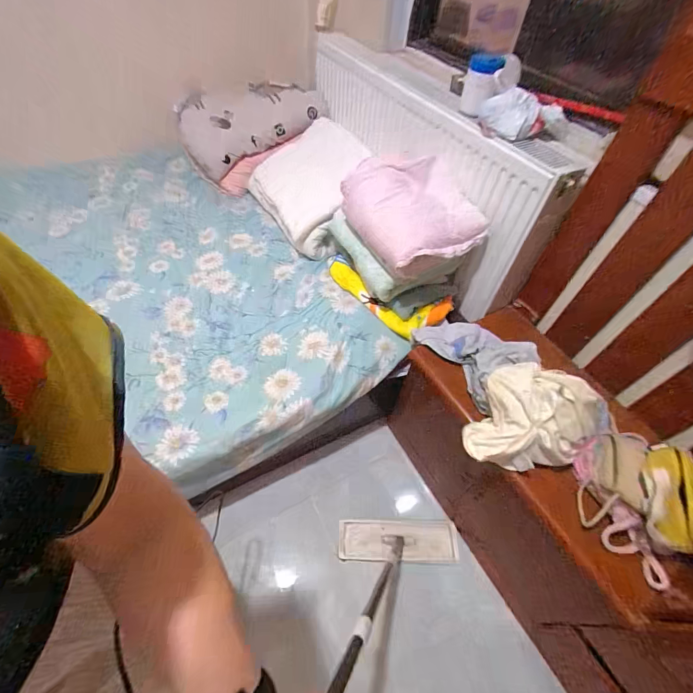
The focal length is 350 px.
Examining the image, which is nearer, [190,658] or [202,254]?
[190,658]

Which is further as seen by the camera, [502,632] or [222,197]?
[222,197]

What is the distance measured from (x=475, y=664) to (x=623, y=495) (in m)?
0.717

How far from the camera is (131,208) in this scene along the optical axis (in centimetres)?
139.3

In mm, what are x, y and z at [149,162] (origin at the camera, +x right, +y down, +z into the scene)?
(-863, -806, 1540)

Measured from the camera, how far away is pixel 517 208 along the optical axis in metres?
0.898

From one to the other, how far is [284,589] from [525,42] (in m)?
1.710

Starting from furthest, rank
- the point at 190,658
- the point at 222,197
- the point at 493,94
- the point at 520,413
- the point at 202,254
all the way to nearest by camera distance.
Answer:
1. the point at 222,197
2. the point at 202,254
3. the point at 493,94
4. the point at 520,413
5. the point at 190,658

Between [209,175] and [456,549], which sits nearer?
[456,549]

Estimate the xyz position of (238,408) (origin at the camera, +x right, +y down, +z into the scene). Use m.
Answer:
(-0.293, 0.168, 0.952)

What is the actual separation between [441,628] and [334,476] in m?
0.543

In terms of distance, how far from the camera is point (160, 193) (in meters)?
1.481

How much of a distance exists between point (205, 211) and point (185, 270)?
38.8 cm

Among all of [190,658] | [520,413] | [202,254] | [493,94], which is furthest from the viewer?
[202,254]

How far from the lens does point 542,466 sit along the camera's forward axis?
789 millimetres

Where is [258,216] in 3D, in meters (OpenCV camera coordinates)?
(-0.344, -0.509, 1.375)

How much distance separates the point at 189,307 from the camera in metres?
1.111

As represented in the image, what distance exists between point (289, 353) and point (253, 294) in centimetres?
26.9

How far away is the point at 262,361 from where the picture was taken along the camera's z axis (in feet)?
3.387

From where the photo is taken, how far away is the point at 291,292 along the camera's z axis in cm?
119.4

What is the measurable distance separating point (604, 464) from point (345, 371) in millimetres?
636

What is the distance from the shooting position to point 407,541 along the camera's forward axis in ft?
3.701

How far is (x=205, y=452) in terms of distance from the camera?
88.6 cm
